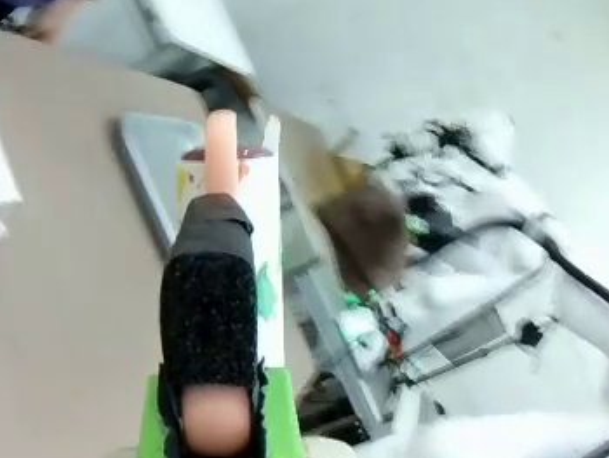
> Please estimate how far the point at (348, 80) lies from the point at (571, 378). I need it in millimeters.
around 2367 millimeters
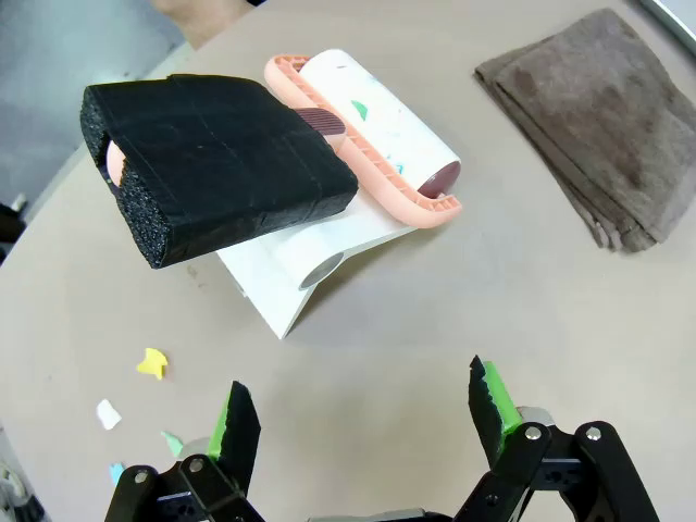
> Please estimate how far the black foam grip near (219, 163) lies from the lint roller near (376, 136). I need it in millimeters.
around 94 millimeters
